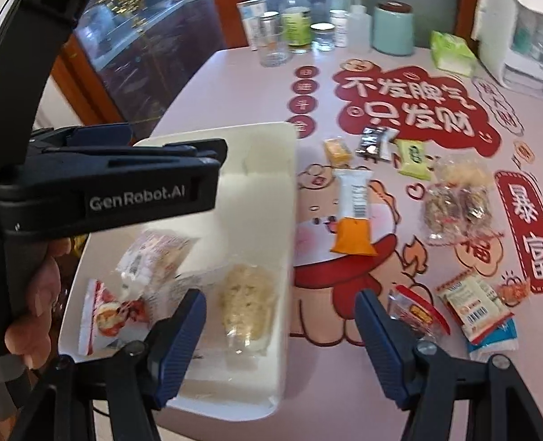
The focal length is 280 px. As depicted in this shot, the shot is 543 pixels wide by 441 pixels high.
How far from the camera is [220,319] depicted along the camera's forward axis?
0.847 feet

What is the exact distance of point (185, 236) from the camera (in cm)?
36.0

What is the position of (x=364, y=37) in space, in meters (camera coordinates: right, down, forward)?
(0.224, -0.449, 0.537)

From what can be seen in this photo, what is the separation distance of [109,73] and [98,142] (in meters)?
1.019

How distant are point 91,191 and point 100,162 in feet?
0.045

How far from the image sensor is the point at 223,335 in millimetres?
247

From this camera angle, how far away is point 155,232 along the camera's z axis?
0.330m

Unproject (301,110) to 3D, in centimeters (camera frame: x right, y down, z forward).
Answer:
(5.2, -19.7, 46.4)

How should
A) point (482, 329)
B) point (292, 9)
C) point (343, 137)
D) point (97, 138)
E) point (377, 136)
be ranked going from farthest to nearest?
point (292, 9)
point (343, 137)
point (377, 136)
point (482, 329)
point (97, 138)

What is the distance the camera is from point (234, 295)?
0.899ft

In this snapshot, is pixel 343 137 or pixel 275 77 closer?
pixel 343 137

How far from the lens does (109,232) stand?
0.313m

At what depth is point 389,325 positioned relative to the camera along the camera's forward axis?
86 millimetres

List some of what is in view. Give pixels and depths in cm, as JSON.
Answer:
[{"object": "green pack", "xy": [414, 157], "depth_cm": 34.6}, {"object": "red-and-white pack", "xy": [108, 312], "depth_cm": 24.0}, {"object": "white bin", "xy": [275, 163], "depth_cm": 37.1}, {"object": "orange-and-white tube pack", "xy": [353, 213], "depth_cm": 31.3}, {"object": "yellow sweet", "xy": [338, 150], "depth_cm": 37.3}]

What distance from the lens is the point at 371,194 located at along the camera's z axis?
1.133 ft

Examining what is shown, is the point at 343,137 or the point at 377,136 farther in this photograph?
the point at 343,137

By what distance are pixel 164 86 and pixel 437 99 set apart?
0.912m

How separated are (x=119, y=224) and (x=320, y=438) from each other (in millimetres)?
266
